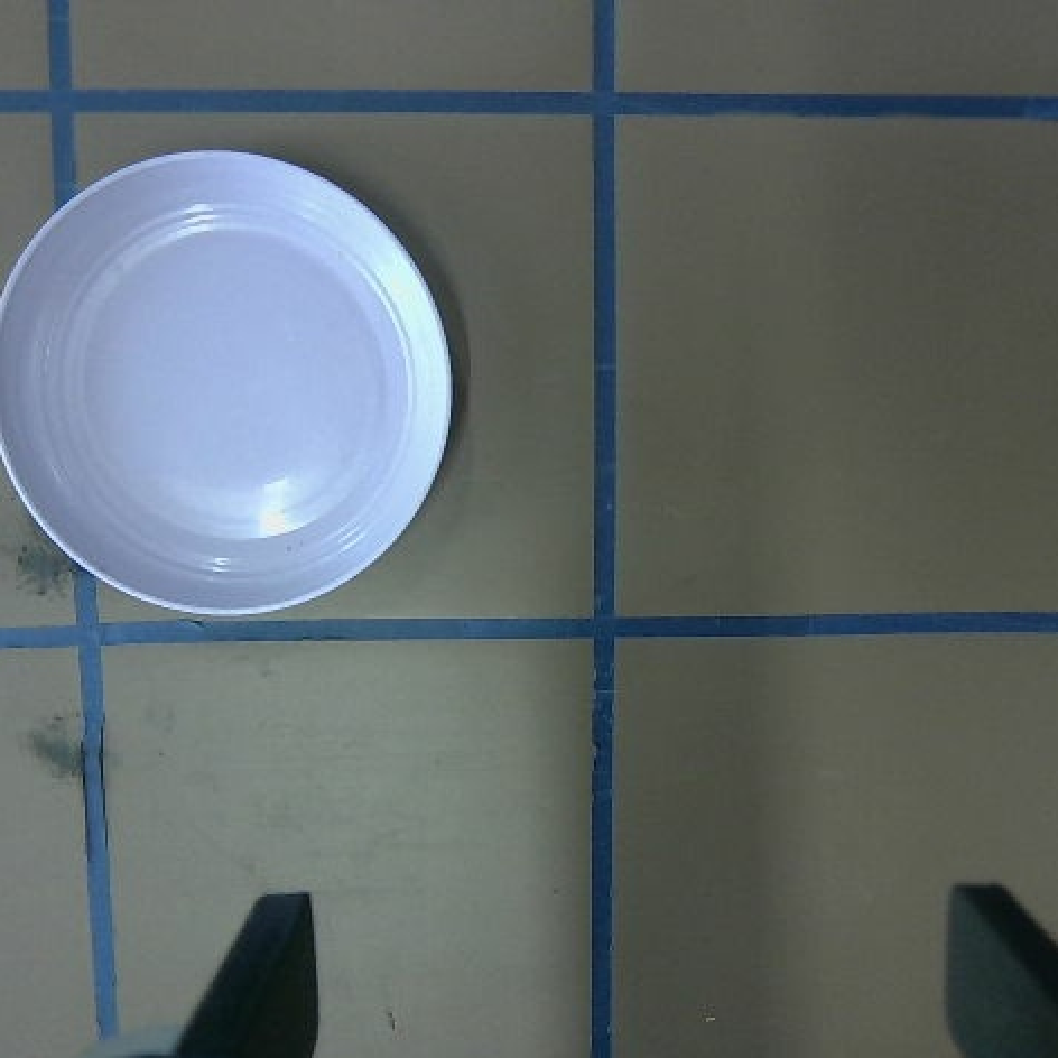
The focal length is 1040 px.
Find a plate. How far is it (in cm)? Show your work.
Position in the image: (218, 364)
Edge pixels: (218, 151), (218, 613)
Span in pixels = 613 - 151 = 462 px
True span ≈ 19.9 cm
Depth = focal length · true span / span in pixels = 1040 · 19.9 / 462 = 44.8 cm
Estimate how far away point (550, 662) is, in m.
0.490
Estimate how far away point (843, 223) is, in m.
0.474
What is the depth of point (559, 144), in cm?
46.7
